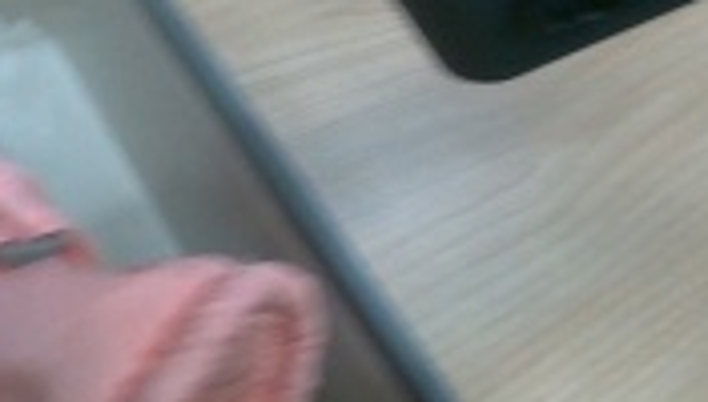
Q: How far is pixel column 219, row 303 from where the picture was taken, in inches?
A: 6.7 inches.
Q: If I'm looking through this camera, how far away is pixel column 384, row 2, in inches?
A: 13.9 inches.
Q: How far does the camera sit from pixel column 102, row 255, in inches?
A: 10.8 inches.
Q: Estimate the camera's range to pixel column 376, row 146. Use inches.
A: 12.4 inches.
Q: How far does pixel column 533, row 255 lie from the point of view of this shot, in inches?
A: 12.0 inches.
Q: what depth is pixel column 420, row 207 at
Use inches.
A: 12.1 inches.
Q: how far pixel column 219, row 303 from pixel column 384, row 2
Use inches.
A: 8.3 inches.
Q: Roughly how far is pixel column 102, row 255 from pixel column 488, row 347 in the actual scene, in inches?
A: 4.9 inches.
